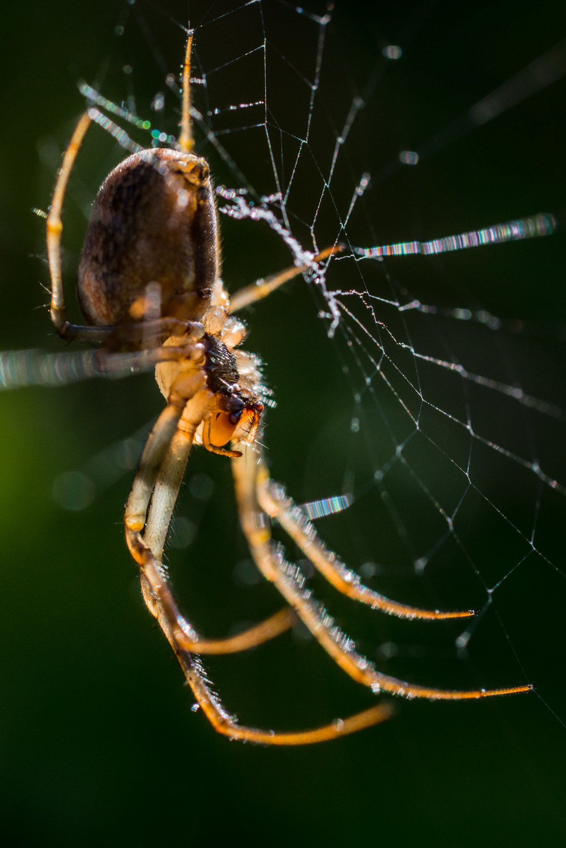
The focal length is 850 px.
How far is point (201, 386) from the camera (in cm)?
2.6
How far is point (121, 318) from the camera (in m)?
0.024
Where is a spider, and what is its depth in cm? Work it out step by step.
Location: (204, 407)
Opposite edges: (87, 112), (327, 738)
Apparent span = sqrt((327 - 87)^2 + (738 - 112)^2) = 670 px
Real span ≈ 1.9 cm
Distance from the camera = focal length * real span / apparent span = 850 * 1.9 / 670 = 2.4 cm
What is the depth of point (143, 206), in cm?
2.3
